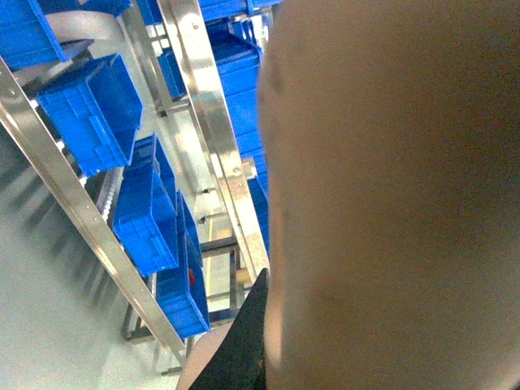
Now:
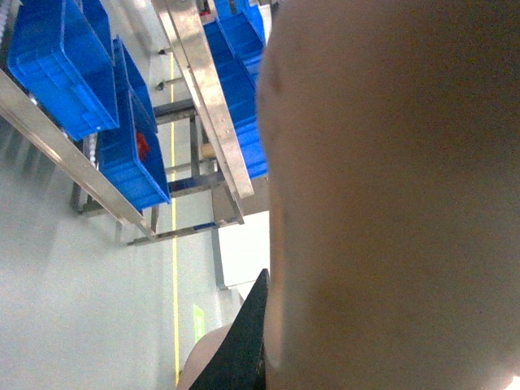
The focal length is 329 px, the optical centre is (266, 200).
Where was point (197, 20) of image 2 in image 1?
[249, 199]
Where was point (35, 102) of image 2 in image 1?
[122, 248]
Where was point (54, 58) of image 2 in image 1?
[144, 219]
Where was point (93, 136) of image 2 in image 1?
[155, 273]
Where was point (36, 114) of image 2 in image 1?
[123, 258]
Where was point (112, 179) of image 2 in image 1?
[164, 309]
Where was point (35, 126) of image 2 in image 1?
[119, 267]
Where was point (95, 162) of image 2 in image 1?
[154, 295]
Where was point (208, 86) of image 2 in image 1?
[252, 239]
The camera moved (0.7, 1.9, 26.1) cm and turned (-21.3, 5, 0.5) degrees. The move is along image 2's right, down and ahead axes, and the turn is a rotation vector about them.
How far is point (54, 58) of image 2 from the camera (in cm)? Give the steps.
Same point in image 1: (144, 219)
Lens distortion: small
Corrected for the turn = (144, 219) rotated by (21.3, -5, -0.5) degrees = (102, 93)
Shift in x = 102 − 54 = 48 px
Pixels from centre = 102 − 266 = -164 px
Depth = (focal length × move right − pixels from centre × move ahead) ÷ shift = (329 × 0.7 − (-164) × 26.1) ÷ 48 = (230.3 − (-4280.4)) ÷ 48 = 4510.7 ÷ 48 = 94.0 cm
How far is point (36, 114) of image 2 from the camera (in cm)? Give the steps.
Same point in image 1: (123, 258)
Lens distortion: small
Corrected for the turn = (123, 258) rotated by (21.3, -5, -0.5) degrees = (87, 135)
Shift in x = 87 − 36 = 51 px
Pixels from centre = 87 − 266 = -179 px
Depth = (focal length × move right − pixels from centre × move ahead) ÷ shift = (329 × 0.7 − (-179) × 26.1) ÷ 51 = (230.3 − (-4671.9)) ÷ 51 = 4902.2 ÷ 51 = 96.1 cm
